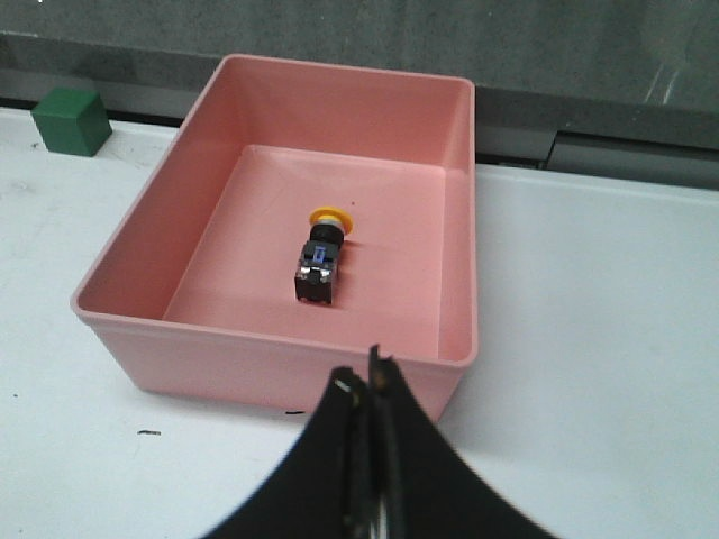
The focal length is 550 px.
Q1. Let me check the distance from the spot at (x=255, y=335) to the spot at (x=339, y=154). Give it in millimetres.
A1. ~317 millimetres

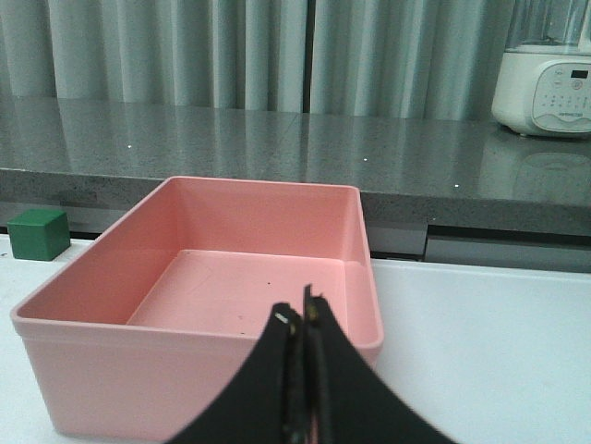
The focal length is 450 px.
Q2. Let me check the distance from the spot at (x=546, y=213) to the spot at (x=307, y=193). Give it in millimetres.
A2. ~296 millimetres

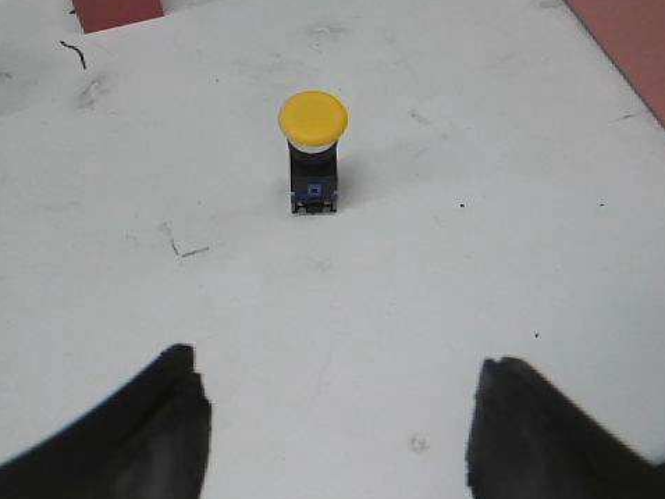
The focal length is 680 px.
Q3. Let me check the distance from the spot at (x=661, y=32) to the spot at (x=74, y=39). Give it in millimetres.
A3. ~404 millimetres

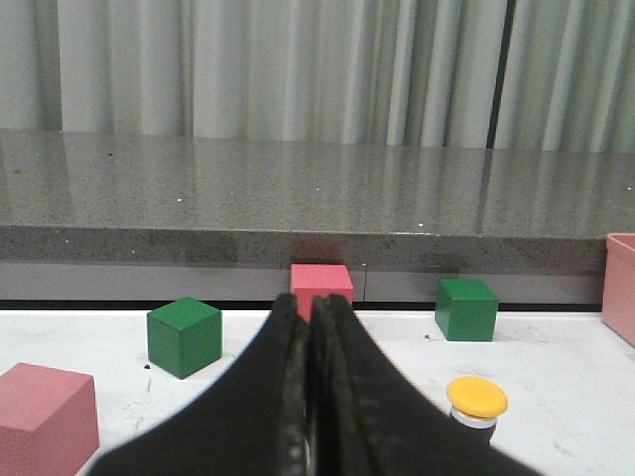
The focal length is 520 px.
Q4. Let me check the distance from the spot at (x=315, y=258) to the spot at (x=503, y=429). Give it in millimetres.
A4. ~252 millimetres

